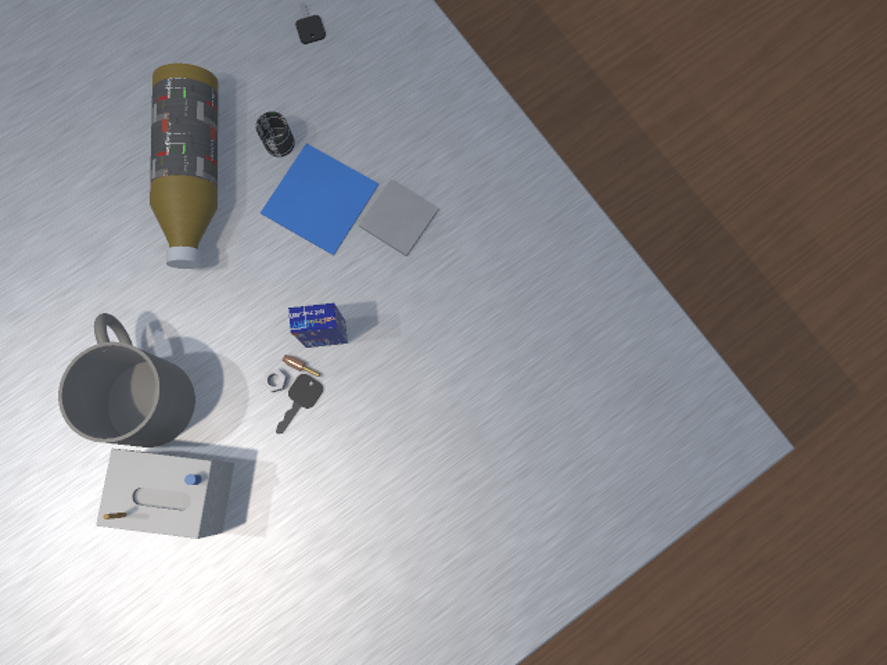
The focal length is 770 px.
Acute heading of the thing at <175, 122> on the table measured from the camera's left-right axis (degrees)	87
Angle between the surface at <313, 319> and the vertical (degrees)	90
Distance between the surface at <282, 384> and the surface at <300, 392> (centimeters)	1.9
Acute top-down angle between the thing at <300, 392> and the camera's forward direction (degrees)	34
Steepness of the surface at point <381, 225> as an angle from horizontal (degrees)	0
